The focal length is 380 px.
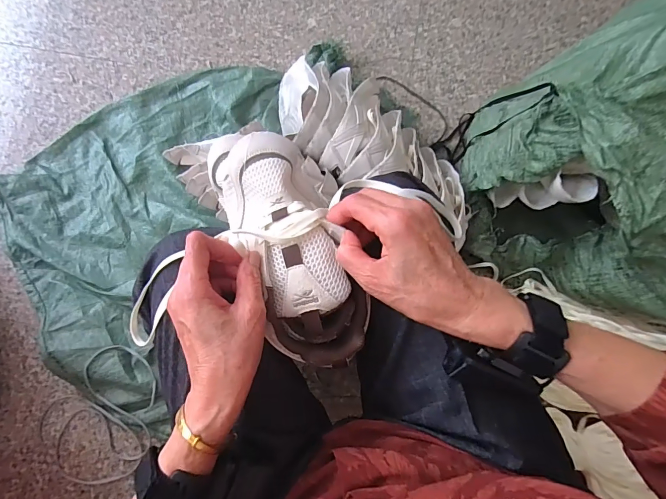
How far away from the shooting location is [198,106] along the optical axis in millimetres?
746

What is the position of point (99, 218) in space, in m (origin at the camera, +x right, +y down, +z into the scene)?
(-0.455, -0.060, 0.693)

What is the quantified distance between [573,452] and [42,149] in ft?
3.51

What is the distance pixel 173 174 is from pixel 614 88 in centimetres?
70.9

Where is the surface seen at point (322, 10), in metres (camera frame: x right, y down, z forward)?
(-0.026, -0.509, 0.809)

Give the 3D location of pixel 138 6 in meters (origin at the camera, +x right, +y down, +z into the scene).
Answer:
(-0.411, -0.512, 0.761)

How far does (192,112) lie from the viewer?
2.449 ft

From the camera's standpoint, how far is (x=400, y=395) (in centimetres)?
35.5

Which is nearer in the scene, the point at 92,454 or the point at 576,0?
the point at 92,454

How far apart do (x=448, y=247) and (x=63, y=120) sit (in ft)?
2.64

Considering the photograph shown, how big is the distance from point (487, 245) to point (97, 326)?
71.0 centimetres

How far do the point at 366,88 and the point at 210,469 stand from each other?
2.146ft

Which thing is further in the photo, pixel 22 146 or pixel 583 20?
pixel 583 20

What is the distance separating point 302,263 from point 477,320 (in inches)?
5.38

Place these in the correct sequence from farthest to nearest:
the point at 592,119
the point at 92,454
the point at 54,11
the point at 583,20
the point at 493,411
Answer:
the point at 583,20, the point at 54,11, the point at 92,454, the point at 592,119, the point at 493,411

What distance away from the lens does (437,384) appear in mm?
336

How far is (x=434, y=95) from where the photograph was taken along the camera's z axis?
812 millimetres

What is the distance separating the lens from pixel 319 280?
1.035 ft

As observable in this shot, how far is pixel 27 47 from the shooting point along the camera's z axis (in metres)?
0.72

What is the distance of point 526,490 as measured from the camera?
252 millimetres

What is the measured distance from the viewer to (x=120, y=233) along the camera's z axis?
2.244ft

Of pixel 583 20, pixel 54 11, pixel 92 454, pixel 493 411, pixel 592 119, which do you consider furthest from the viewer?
pixel 583 20

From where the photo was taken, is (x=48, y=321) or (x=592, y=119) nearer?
(x=592, y=119)
